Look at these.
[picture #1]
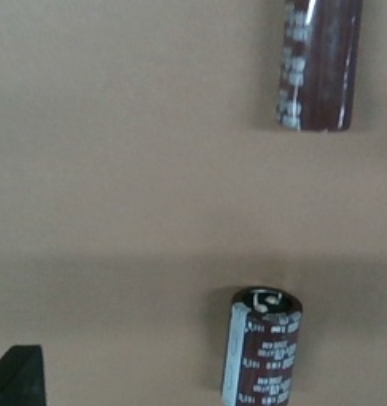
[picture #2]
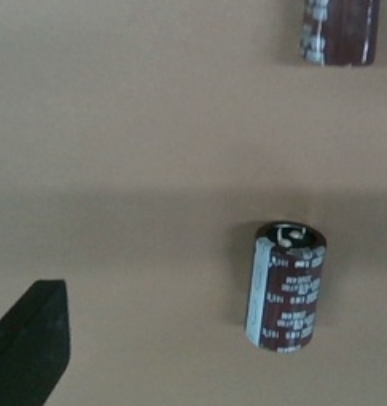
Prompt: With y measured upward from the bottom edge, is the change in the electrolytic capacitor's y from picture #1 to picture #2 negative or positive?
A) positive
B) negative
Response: A

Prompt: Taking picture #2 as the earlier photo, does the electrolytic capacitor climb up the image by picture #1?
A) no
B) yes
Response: A

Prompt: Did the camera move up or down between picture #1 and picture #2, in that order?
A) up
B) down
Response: B

